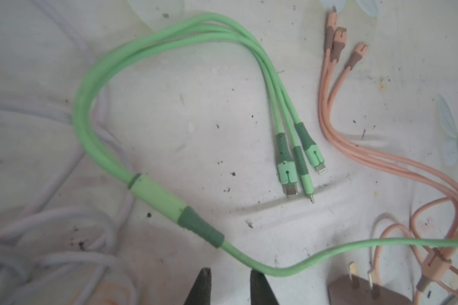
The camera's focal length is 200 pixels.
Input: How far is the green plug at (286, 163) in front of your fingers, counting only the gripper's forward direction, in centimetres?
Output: Ignoring sideways offset, the green plug at (286, 163) is ahead of the fingertips along the tool axis by 5.8 cm.
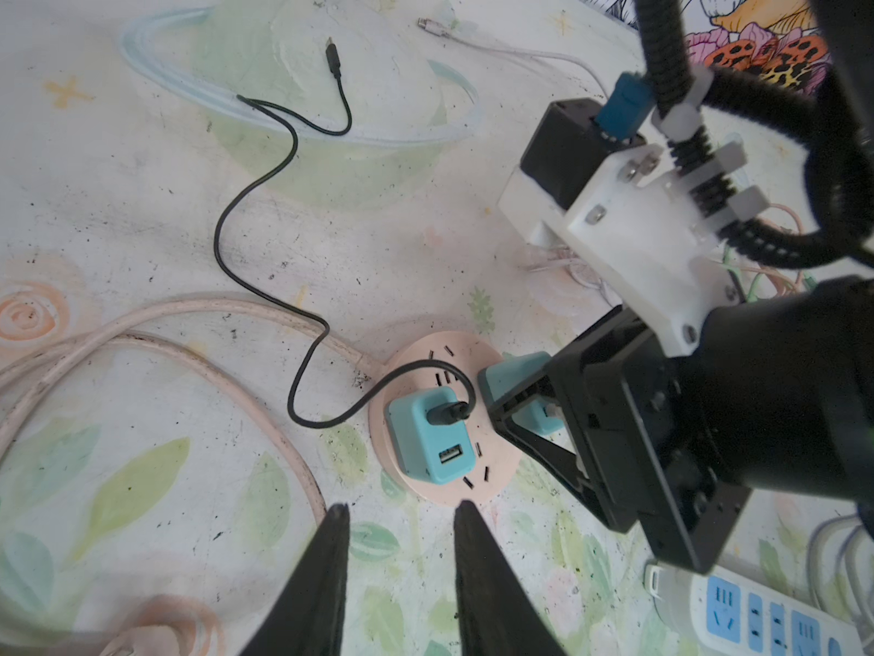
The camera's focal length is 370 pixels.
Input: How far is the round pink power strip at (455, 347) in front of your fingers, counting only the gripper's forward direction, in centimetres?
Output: Ignoring sideways offset, the round pink power strip at (455, 347) is ahead of the fingertips along the tool axis by 14.4 cm.
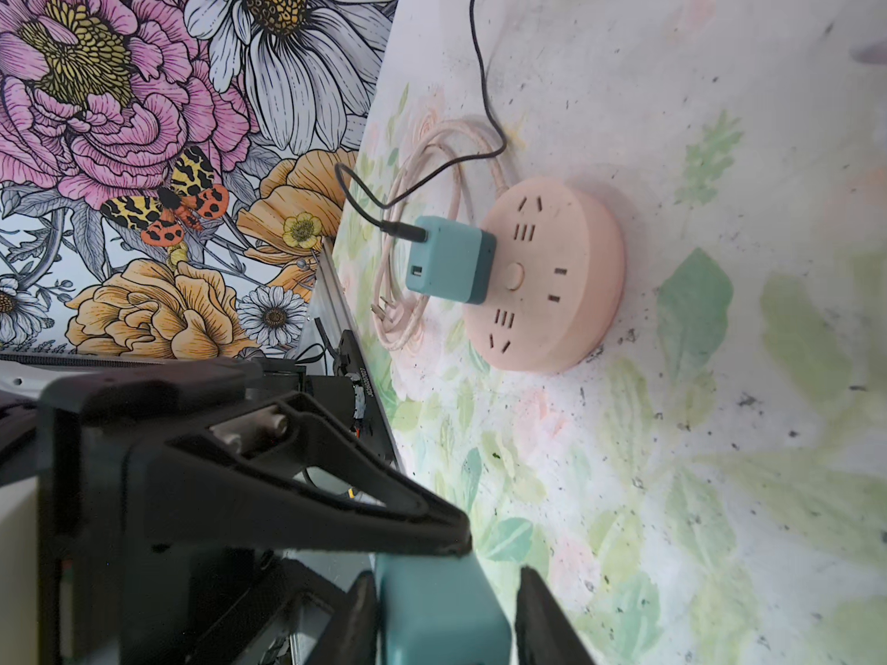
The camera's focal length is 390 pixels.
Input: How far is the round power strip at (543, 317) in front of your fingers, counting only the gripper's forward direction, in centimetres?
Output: Ignoring sideways offset, the round power strip at (543, 317) is ahead of the fingertips along the tool axis by 13.0 cm.
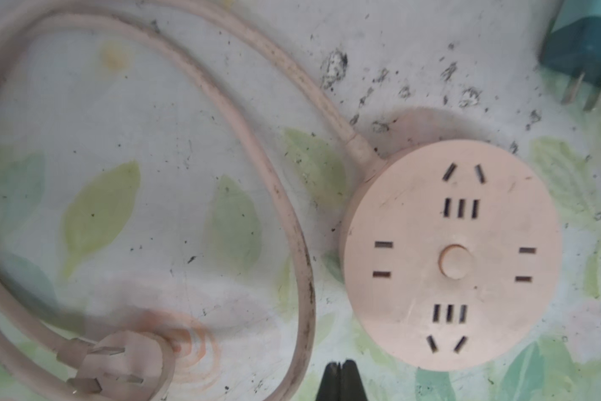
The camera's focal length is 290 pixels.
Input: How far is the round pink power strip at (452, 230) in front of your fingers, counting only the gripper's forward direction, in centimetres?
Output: Ignoring sideways offset, the round pink power strip at (452, 230) is ahead of the fingertips along the tool axis by 4.7 cm.
